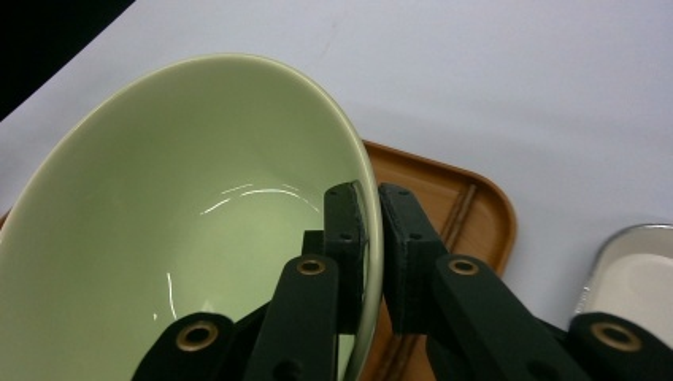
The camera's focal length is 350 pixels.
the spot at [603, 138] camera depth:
7.9 inches
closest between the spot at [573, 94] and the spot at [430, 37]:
The spot at [573, 94]
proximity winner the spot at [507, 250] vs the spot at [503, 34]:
The spot at [507, 250]
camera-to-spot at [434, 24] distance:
11.5 inches
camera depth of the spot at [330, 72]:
11.7 inches
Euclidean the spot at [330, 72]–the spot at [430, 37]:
3.5 inches
